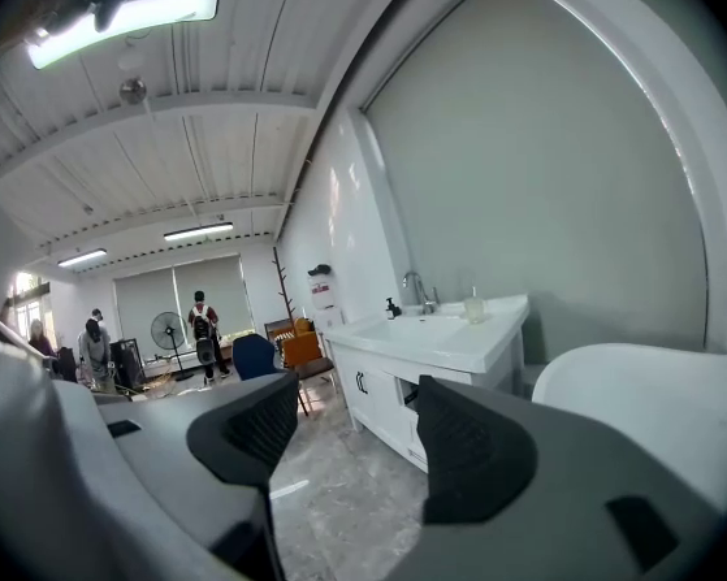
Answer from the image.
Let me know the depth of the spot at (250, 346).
1699 mm
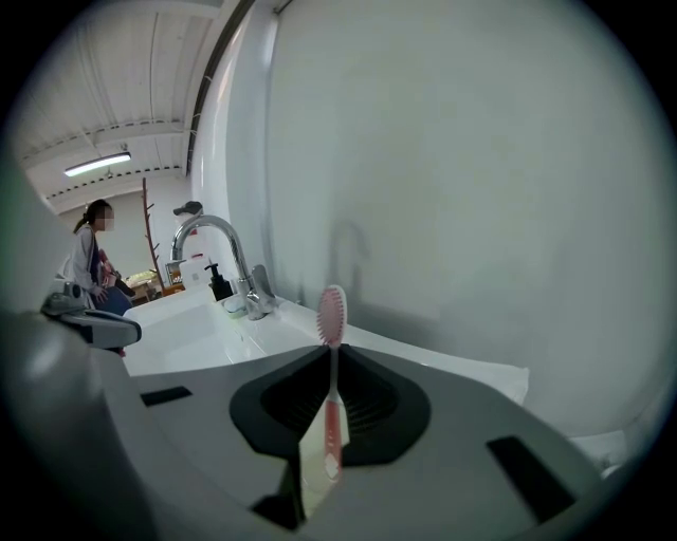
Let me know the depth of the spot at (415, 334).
333 mm
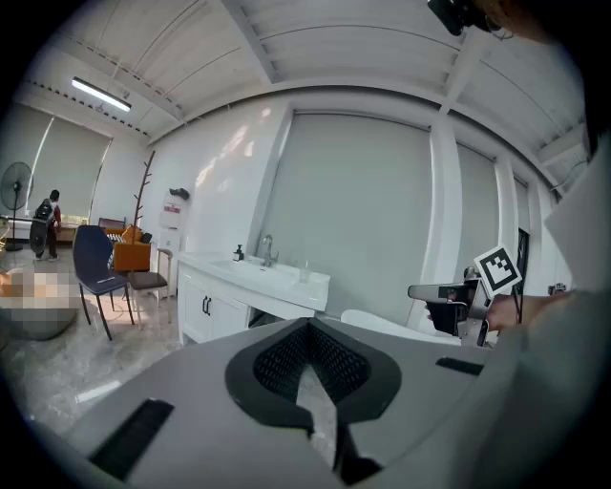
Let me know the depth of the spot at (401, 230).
1130 mm
